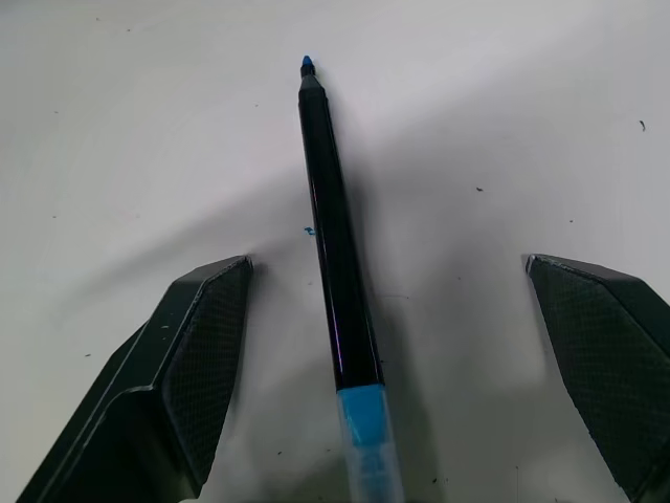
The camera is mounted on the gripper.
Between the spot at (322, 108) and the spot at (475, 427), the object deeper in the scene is the spot at (322, 108).
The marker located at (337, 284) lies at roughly 10.3 cm from the camera.
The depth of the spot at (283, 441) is 9.6 cm.
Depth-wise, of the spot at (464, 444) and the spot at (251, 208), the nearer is the spot at (464, 444).
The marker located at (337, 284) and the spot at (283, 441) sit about 3.9 cm from each other.
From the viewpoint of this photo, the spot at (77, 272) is 11.5 cm away.
